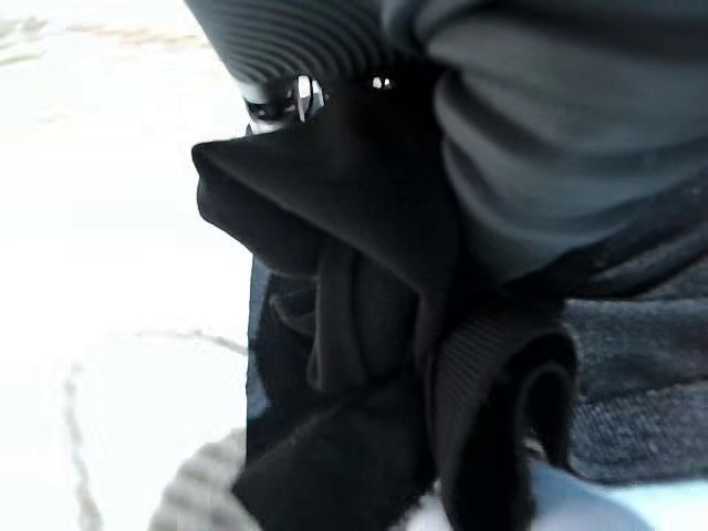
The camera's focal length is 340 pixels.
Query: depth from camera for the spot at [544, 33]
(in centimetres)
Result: It's about 4.1 cm away.
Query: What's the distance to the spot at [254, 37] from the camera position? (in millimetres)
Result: 65 mm, roughly.
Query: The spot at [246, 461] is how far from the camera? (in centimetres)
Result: The depth is 8.6 cm.
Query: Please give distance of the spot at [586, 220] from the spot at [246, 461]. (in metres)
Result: Looks like 0.091 m.
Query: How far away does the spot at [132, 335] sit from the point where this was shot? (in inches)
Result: It's 4.6 in away.
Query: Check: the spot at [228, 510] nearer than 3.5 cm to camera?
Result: No.
